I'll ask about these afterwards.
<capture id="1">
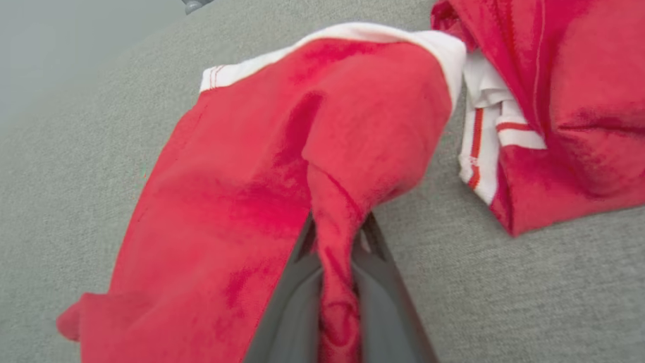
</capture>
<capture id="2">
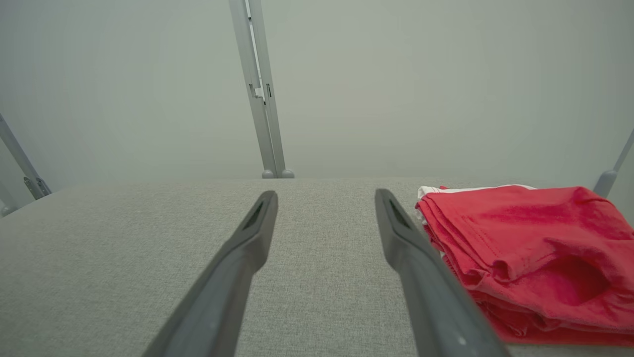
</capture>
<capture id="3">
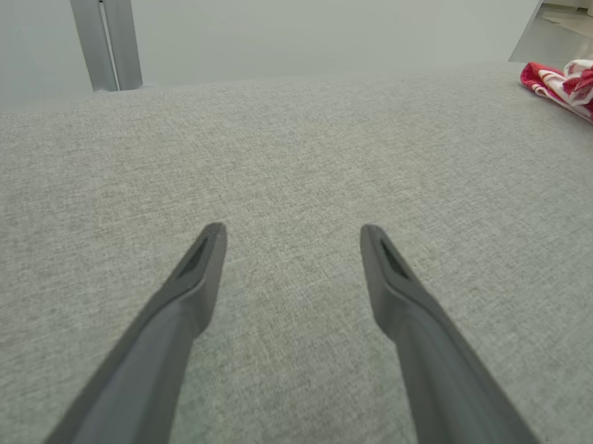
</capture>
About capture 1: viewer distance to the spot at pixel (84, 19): 25.9 inches
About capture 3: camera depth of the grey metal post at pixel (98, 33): 17.4 inches
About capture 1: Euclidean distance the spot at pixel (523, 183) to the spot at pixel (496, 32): 2.6 inches
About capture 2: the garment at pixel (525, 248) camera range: 6.3 inches
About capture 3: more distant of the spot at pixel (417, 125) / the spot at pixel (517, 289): the spot at pixel (417, 125)
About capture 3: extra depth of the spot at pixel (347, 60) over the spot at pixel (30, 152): 20.1 inches
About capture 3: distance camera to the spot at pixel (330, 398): 3.9 inches
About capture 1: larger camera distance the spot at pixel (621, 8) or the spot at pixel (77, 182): the spot at pixel (77, 182)
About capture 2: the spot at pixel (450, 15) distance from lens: 21.2 inches
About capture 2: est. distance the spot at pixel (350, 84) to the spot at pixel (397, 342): 23.1 inches
